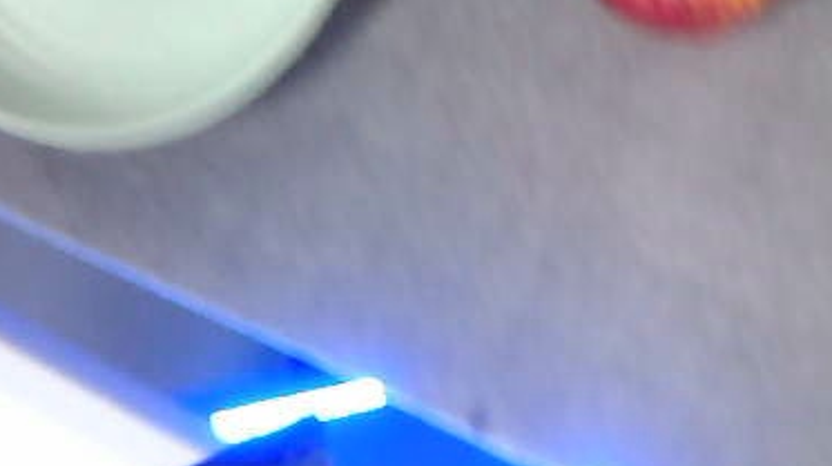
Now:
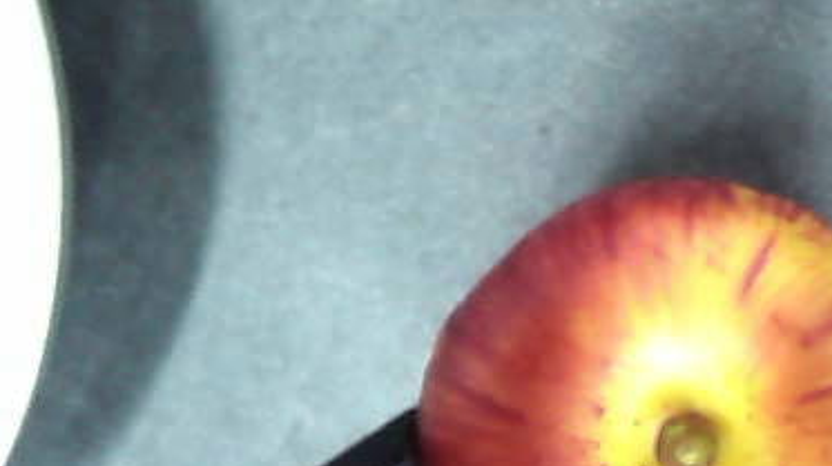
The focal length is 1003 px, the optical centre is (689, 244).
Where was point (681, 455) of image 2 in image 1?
out of view
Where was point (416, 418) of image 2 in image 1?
on the gripper
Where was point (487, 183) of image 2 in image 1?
out of view
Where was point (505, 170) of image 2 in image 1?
out of view
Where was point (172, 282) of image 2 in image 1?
out of view
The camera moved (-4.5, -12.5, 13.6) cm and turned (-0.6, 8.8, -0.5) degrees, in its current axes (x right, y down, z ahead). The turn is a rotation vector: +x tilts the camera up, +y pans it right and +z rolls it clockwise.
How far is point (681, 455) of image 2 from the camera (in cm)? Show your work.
Match in image 1: out of view, so can't triangulate
Depth ≈ 11.7 cm
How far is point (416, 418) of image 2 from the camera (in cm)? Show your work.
Match in image 1: it moves with the camera, so can't triangulate
Depth ≈ 12.4 cm
